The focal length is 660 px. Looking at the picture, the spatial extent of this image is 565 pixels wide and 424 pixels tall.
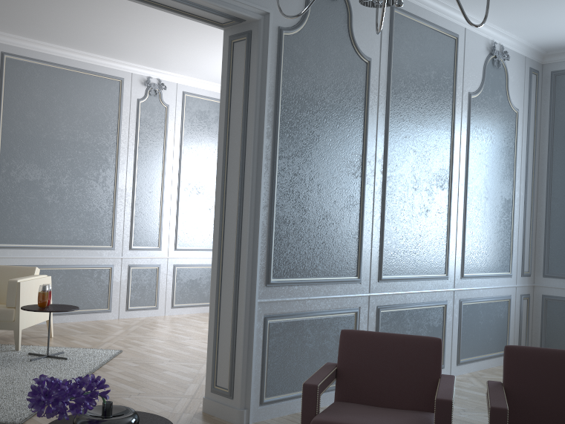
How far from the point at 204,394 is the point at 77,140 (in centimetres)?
358

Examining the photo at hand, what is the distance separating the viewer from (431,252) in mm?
4753

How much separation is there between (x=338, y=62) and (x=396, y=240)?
1.27 meters

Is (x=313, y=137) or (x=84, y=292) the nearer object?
(x=313, y=137)

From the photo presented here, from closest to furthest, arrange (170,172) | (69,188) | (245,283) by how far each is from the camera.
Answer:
(245,283) → (69,188) → (170,172)

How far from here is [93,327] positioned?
649 cm

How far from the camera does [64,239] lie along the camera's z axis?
6.65 m

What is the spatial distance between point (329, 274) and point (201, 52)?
3331 millimetres

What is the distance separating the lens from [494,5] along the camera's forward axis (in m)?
4.74

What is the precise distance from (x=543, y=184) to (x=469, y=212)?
3.95 feet

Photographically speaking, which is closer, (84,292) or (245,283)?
(245,283)

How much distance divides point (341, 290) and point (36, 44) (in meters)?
4.17

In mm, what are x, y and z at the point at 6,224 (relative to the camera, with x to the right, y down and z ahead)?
(-2608, 119, 6250)

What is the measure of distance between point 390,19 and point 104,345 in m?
3.48

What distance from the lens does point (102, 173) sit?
694cm

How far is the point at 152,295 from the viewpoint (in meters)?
7.39

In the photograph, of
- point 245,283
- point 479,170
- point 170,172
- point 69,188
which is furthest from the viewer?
point 170,172

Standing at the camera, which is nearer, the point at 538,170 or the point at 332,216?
the point at 332,216

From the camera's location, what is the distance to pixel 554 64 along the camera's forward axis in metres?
5.86

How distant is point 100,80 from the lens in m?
6.90

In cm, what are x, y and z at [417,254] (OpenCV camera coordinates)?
(95, 30, 463)

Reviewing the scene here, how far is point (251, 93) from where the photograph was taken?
11.8 feet

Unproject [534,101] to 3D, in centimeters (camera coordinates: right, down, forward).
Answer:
(224, -99, 584)
